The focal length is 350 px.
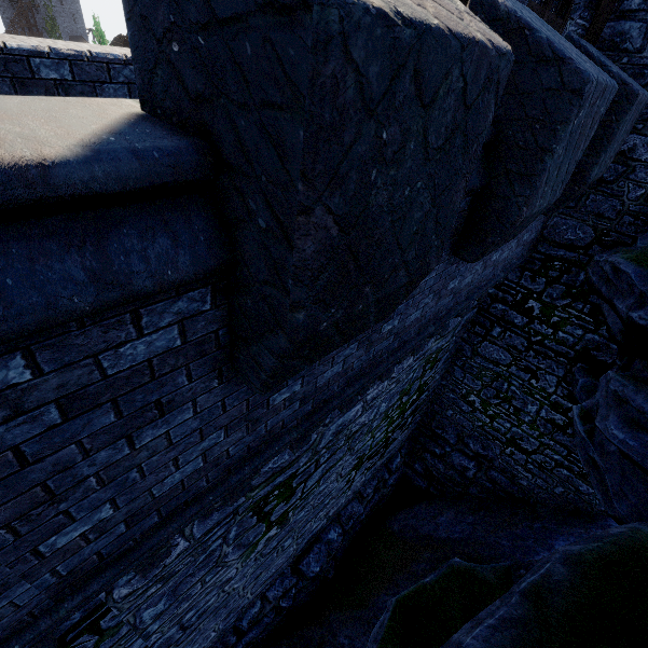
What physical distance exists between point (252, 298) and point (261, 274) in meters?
0.17

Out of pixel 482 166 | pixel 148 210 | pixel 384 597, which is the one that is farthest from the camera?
pixel 384 597

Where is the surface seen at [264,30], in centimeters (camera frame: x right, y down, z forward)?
(-17, -86, 103)

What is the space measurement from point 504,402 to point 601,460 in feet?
14.4

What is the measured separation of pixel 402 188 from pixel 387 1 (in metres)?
0.63

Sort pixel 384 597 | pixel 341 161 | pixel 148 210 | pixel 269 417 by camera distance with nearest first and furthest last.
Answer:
pixel 341 161
pixel 148 210
pixel 269 417
pixel 384 597

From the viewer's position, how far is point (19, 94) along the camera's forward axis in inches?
147

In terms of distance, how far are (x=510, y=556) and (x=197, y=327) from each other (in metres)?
10.8

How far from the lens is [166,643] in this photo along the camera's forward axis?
212 inches

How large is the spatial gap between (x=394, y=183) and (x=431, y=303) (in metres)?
3.21

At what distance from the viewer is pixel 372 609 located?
29.0 ft

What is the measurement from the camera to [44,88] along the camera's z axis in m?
3.85

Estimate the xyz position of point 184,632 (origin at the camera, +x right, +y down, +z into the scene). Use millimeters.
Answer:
(-2330, 5177, 5742)

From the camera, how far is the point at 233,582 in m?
6.26

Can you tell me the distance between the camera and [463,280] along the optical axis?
16.4 ft

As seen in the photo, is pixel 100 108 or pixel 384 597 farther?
pixel 384 597

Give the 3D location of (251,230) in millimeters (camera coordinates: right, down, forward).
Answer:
(-301, -390, 1452)

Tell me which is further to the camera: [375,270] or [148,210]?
[375,270]

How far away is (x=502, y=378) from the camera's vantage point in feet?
31.3

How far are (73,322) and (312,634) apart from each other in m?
10.9

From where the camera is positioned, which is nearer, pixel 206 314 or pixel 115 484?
pixel 206 314

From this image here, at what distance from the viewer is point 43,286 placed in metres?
1.17

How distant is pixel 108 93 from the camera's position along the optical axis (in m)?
4.25
